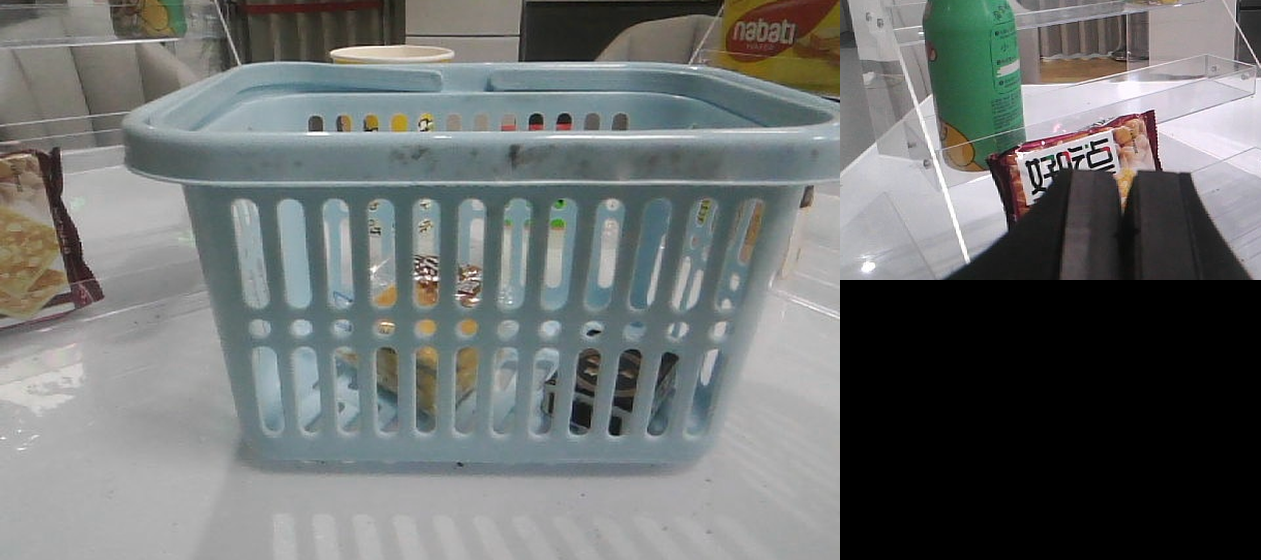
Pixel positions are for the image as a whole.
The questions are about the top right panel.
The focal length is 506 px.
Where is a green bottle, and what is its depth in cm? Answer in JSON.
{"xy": [970, 43], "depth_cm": 35.5}
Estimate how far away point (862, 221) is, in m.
0.513
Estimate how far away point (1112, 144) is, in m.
0.392
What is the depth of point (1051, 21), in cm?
47.4
